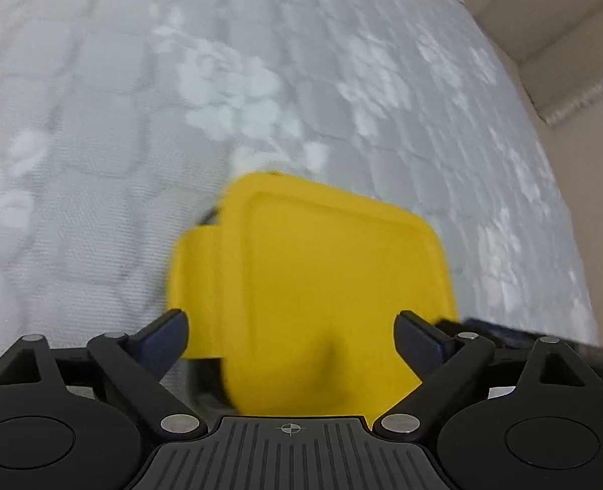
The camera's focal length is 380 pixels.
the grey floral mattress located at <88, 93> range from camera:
22.8 centimeters
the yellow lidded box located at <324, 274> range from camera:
19.9 centimeters
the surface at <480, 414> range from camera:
6.2 centimeters
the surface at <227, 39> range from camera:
32.3 centimeters
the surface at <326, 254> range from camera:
20.4 centimeters
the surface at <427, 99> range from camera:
49.6 centimeters
